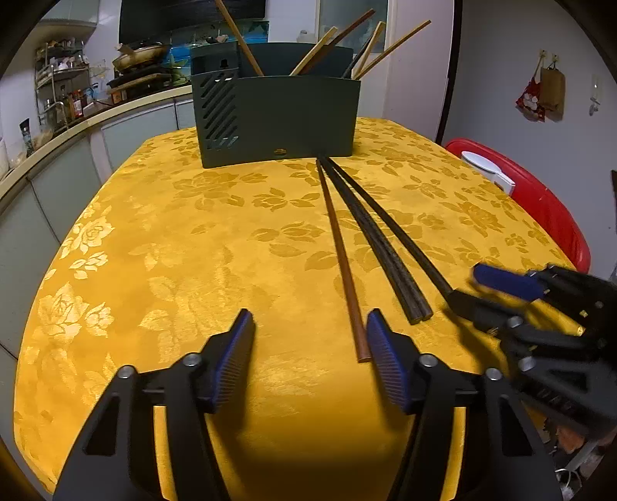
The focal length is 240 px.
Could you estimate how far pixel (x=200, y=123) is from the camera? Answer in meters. Approx. 0.232 meters
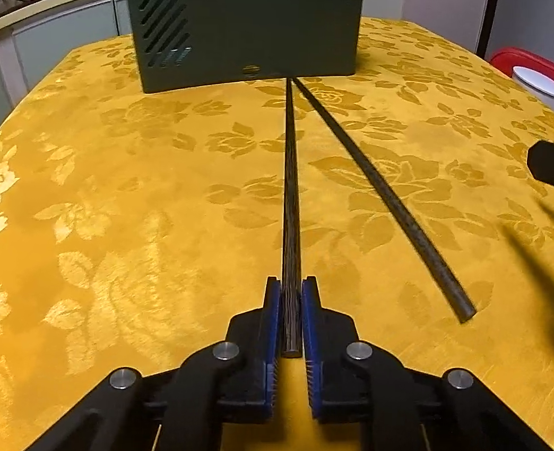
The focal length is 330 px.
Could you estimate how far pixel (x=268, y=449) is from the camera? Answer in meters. Approx. 0.091 meters
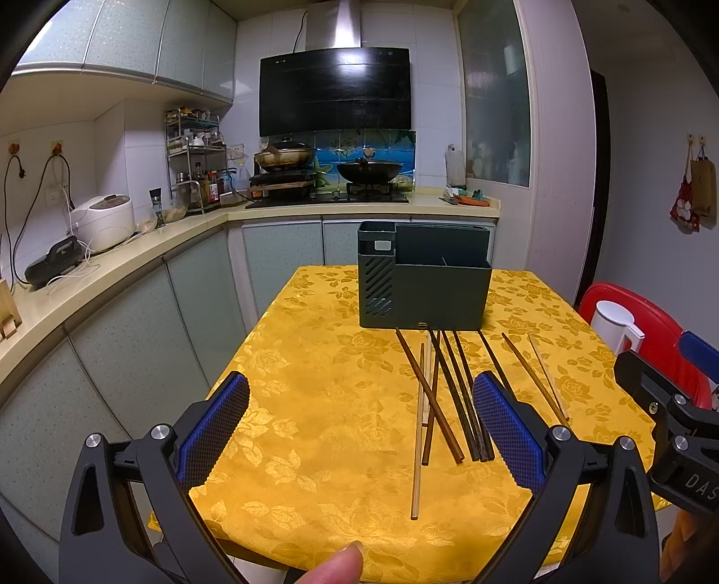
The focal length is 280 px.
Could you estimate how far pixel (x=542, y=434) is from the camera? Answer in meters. Approx. 0.064 meters
